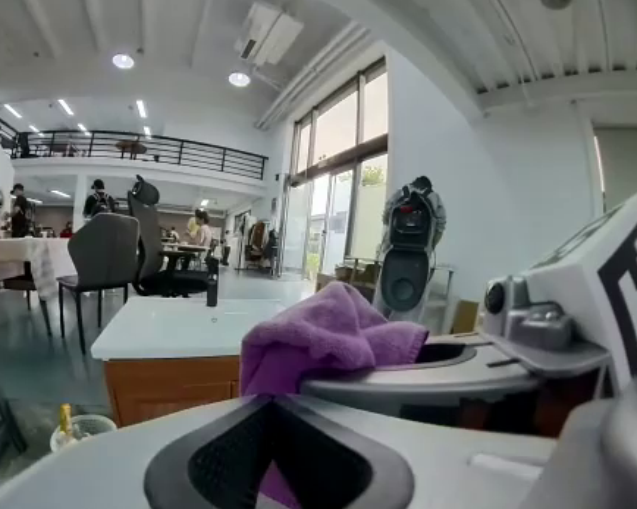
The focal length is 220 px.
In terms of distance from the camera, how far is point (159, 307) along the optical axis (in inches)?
23.02

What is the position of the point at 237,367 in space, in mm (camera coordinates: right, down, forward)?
(-189, 271, 461)

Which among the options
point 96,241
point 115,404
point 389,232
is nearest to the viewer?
point 115,404

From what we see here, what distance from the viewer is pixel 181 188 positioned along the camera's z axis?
5.151 metres

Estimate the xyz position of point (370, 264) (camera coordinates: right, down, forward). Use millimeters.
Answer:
(645, 120, 2784)

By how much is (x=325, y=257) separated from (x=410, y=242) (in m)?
2.920

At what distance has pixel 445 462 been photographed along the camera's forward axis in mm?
45

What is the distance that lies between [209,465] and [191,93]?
687.9 cm

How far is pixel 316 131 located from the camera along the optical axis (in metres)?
5.116

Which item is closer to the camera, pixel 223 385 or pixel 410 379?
pixel 410 379

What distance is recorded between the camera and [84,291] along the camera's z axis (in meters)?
0.772

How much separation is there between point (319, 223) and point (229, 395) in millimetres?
4438

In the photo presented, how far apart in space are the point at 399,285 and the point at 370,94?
385.7 centimetres

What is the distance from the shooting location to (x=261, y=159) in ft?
20.380

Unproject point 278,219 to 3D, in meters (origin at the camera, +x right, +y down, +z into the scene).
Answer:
(-0.958, -0.870, 5.346)

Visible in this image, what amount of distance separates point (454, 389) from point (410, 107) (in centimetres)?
357.8

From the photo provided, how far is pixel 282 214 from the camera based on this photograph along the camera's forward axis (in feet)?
17.373

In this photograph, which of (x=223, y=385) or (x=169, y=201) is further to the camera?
(x=169, y=201)

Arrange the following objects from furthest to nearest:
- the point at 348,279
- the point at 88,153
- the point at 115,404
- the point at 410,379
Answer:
the point at 88,153 > the point at 348,279 > the point at 115,404 > the point at 410,379

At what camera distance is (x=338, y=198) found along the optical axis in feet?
14.345

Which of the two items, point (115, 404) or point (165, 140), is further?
point (165, 140)

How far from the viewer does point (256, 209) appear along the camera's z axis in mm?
6260

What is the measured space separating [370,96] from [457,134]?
2.219 metres
